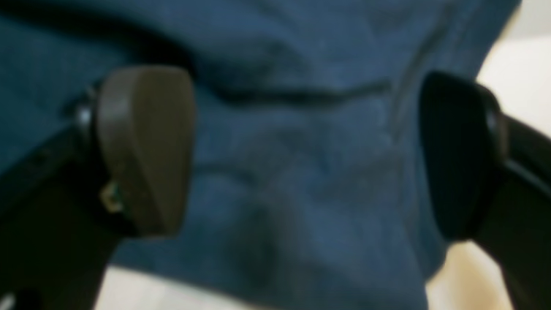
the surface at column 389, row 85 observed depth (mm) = 199
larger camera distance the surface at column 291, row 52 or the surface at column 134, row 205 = surface at column 291, row 52
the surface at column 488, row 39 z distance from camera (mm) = 213
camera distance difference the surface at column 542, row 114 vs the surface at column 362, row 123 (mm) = 31
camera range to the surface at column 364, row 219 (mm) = 199
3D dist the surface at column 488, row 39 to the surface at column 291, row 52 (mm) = 116
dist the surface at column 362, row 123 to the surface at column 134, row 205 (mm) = 138
